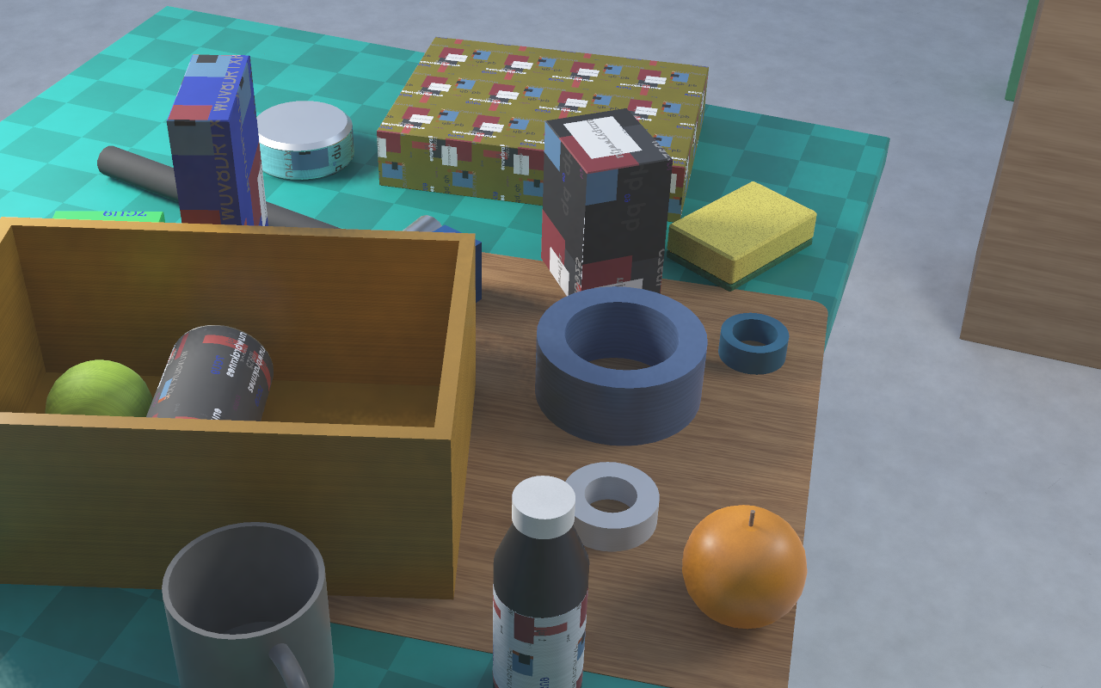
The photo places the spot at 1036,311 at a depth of 84 inches.
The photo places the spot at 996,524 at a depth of 74 inches.
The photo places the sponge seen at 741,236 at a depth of 42 inches.
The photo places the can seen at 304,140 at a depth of 45 inches.
